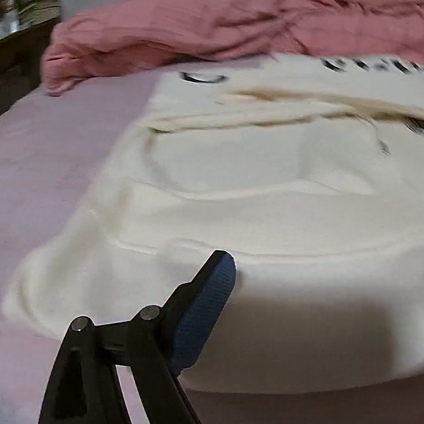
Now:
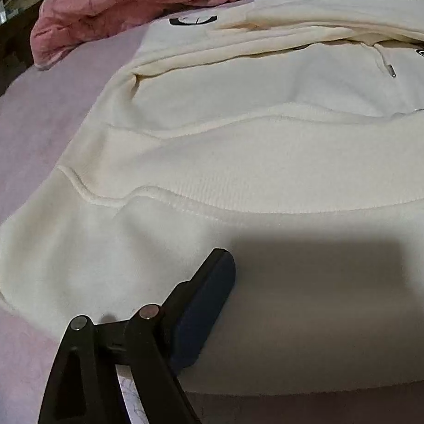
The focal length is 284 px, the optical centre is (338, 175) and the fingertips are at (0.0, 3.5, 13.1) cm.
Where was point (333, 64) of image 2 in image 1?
[333, 140]
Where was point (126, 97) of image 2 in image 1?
[145, 150]
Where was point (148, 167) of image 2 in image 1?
[174, 220]
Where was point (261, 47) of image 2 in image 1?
[268, 117]
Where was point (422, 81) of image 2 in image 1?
[411, 157]
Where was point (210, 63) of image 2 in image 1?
[221, 128]
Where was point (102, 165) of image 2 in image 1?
[128, 214]
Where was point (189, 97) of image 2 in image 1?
[204, 159]
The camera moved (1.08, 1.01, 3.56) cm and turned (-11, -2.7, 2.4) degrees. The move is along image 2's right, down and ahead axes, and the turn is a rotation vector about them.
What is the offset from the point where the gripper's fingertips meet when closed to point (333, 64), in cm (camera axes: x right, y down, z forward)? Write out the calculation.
In image 1: (333, 140)
Lens distortion: too large to triangulate
Estimated depth ≈ 25.4 cm
Right of the camera ≈ -0.4 cm
Down from the camera ≈ -10.4 cm
Offset = (right, down, depth) - fingertips = (-0.4, -10.4, 25.4) - (0.0, 3.5, 13.1) = (-0.4, -13.9, 12.3) cm
Between the fingers? no
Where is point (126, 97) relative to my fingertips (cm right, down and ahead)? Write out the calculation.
In image 1: (145, 150)
Lens distortion: too large to triangulate
Estimated depth ≈ 20.4 cm
Right of the camera ≈ -19.9 cm
Down from the camera ≈ -7.3 cm
Offset = (right, down, depth) - fingertips = (-19.9, -7.3, 20.4) - (0.0, 3.5, 13.1) = (-19.9, -10.8, 7.3) cm
Between the fingers? no
